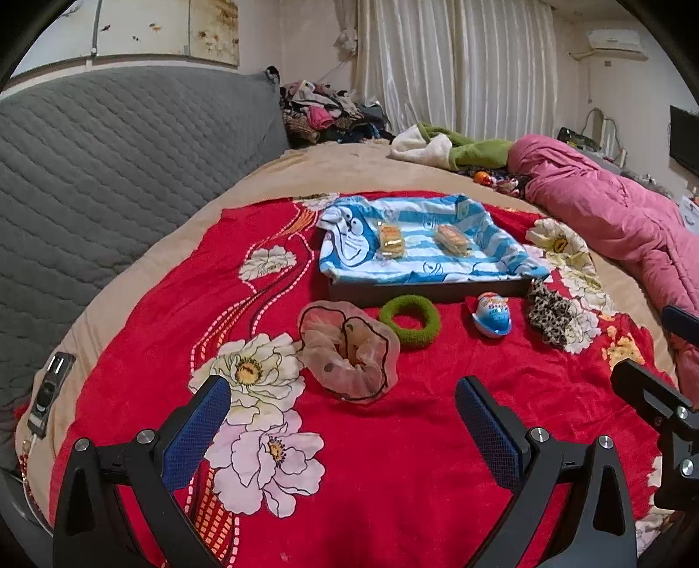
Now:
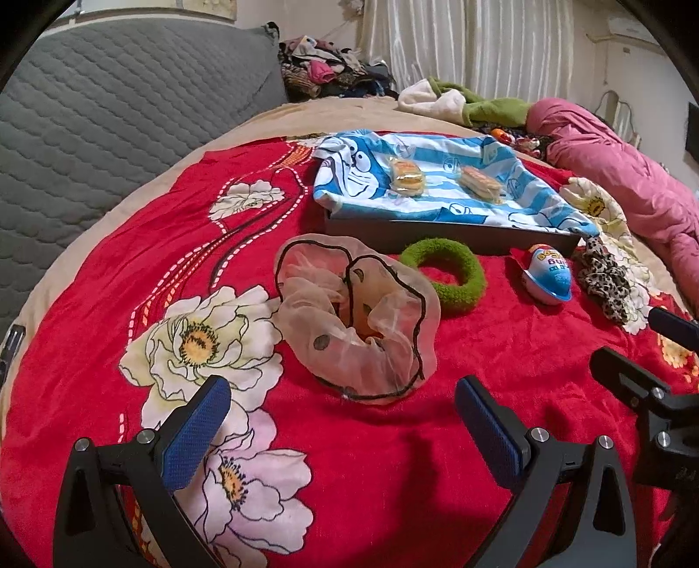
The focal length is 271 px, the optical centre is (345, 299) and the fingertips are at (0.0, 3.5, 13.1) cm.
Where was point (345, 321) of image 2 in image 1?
[342, 355]
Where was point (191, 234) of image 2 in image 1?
[226, 292]
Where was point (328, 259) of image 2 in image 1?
[331, 318]
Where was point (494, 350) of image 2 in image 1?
[441, 370]
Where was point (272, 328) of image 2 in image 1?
[297, 360]
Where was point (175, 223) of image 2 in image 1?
[211, 281]
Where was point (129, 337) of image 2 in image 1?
[191, 367]
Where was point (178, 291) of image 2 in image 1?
[226, 335]
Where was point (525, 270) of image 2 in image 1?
[473, 314]
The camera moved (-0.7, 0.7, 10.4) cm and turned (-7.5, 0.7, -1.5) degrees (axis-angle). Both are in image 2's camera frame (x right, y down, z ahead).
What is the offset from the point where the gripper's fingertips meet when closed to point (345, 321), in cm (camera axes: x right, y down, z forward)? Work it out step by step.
Same point in image 1: (342, 355)
Lens distortion: small
With the camera's turn undone = (342, 355) rotated by (7.5, -0.7, 1.5) degrees = (338, 319)
Disparity in x = 338 - 345 = -7 px, too small to triangulate
Depth ≈ 15.6 cm
Right of the camera = (x - centre x) · depth / focal length = (345 - 345) · 15.6 / 271 = 0.0 cm
Down from the camera = (y - centre y) · depth / focal length = (321 - 299) · 15.6 / 271 = 1.3 cm
Offset = (right, down, depth) - fingertips = (0.0, 1.3, 15.6) - (0.0, 3.5, 13.1) = (0.0, -2.2, 2.5) cm
Between the fingers? no
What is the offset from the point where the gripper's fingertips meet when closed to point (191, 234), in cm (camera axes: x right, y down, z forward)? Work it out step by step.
Same point in image 1: (226, 292)
Lens distortion: too large to triangulate
Depth ≈ 24.2 cm
Right of the camera ≈ -16.1 cm
Down from the camera ≈ -6.7 cm
Offset = (right, down, depth) - fingertips = (-16.1, -6.7, 24.2) - (0.0, 3.5, 13.1) = (-16.1, -10.2, 11.1) cm
Between the fingers? no
